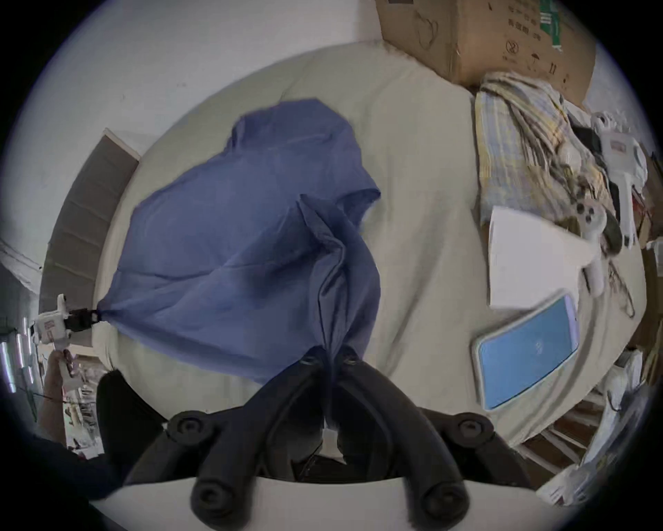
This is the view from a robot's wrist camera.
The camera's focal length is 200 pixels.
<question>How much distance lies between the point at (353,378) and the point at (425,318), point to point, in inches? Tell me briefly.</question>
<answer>Best guess: 4.3 inches.</answer>
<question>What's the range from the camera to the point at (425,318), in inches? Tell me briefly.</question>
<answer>Its depth is about 6.0 inches.</answer>
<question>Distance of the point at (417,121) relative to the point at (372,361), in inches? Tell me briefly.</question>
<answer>12.2 inches or so.</answer>
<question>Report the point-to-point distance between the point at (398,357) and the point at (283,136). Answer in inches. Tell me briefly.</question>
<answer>Close to 12.1 inches.</answer>
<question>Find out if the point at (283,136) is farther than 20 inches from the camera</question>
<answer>nope</answer>
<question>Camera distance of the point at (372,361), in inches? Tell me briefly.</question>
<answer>I'd estimate 6.0 inches.</answer>
